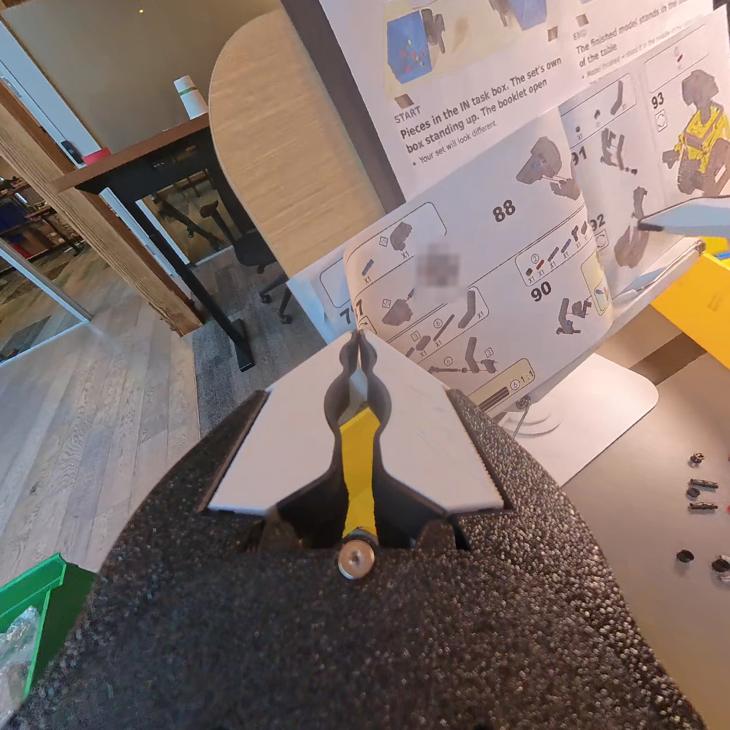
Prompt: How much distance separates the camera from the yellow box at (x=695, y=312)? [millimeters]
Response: About 335mm from the camera.

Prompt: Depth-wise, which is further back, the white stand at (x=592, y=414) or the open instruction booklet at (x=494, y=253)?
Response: I'd go with the white stand.

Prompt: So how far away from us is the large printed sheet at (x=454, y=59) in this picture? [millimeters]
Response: Somewhere near 153mm.

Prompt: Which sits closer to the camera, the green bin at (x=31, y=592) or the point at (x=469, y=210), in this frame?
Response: It looks like the point at (x=469, y=210) is nearer.

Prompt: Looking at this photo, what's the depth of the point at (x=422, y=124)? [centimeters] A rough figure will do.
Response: Close to 15cm.

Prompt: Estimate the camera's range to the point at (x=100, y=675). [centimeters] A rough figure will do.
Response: About 4cm from the camera.

